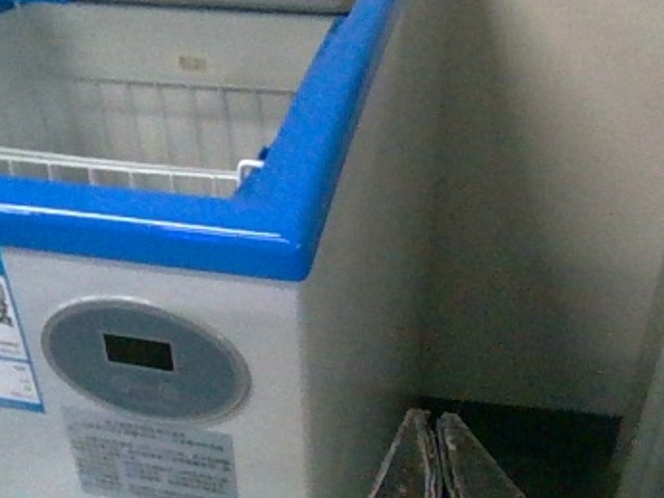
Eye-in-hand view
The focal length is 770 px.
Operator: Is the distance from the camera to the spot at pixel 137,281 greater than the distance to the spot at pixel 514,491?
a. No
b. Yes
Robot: b
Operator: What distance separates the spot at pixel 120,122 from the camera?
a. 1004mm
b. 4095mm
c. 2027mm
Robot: a
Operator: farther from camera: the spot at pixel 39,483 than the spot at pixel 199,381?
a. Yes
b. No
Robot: a
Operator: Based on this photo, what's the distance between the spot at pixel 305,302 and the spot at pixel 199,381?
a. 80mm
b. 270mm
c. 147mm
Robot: a
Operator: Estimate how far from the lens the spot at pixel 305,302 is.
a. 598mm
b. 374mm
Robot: b
